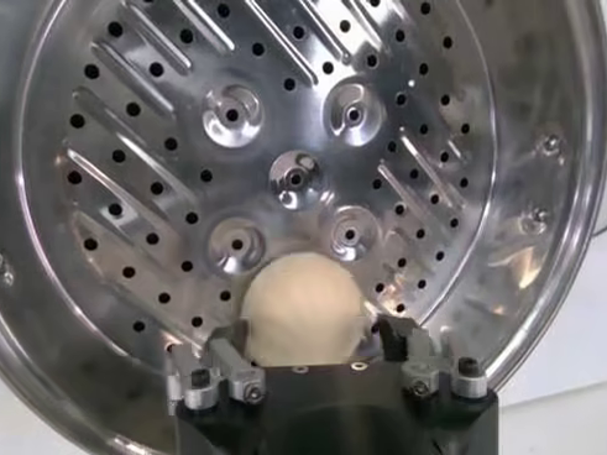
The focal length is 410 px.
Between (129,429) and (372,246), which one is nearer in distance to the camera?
(129,429)

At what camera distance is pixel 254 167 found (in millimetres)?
228

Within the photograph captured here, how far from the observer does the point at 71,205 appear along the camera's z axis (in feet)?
0.662

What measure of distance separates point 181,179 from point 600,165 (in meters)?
0.224

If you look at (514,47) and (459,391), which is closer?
(459,391)

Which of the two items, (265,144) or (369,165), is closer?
(265,144)

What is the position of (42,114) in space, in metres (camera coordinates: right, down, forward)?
(-0.120, -0.052, 0.184)

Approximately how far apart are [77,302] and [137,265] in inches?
1.38

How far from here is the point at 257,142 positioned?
0.225m

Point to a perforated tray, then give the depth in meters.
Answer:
(144, 148), 0.208 meters

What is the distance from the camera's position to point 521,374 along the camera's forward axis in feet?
1.818

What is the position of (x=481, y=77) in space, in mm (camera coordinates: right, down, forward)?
(110, -92, 254)

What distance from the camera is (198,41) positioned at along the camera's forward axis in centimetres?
20.3

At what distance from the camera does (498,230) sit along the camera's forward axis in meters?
0.268

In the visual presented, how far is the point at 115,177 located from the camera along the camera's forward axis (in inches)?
8.17

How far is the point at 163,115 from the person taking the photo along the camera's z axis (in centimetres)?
20.7

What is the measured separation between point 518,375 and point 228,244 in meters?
0.500

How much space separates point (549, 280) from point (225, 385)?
0.606 ft
